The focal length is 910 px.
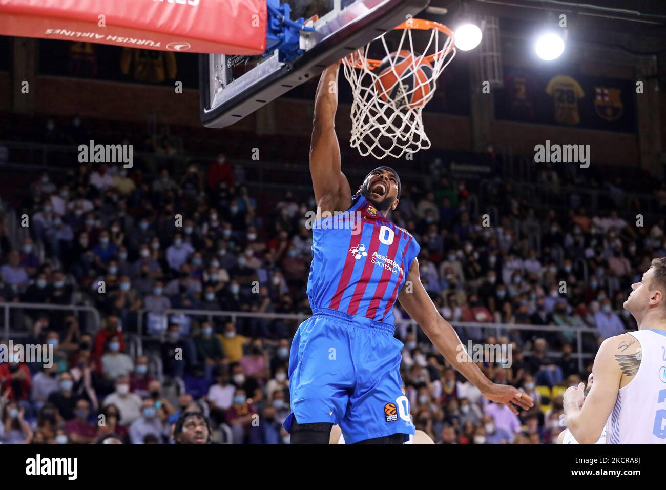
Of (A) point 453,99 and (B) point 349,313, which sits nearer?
(B) point 349,313

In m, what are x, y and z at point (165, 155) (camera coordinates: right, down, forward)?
(-2.93, -1.56, 15.83)

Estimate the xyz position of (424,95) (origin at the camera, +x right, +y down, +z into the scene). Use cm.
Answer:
(64, -105, 639)

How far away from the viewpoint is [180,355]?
37.2 ft

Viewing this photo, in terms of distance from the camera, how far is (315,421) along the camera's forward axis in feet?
14.5

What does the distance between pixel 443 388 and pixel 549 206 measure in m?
7.64

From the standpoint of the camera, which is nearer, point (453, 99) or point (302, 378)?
point (302, 378)

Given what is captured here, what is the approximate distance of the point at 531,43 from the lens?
805 inches

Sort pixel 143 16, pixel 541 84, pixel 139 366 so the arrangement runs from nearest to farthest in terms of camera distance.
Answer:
pixel 143 16 → pixel 139 366 → pixel 541 84

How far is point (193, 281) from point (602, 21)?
884cm

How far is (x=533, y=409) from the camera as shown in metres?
11.6

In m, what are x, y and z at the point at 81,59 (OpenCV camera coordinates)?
(-4.82, -3.55, 17.36)

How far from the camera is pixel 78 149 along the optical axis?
15102 millimetres

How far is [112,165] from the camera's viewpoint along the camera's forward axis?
48.3 feet

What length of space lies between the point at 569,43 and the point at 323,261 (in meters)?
16.0

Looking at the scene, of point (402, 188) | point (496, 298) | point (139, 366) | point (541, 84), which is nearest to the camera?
point (139, 366)

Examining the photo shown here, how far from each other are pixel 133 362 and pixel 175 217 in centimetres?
324

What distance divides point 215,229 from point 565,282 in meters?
6.18

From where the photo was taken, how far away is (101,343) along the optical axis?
35.8 ft

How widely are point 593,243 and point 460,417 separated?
278 inches

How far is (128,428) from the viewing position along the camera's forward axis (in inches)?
403

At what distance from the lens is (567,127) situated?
2133 cm

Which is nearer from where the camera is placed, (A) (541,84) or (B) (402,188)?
(B) (402,188)
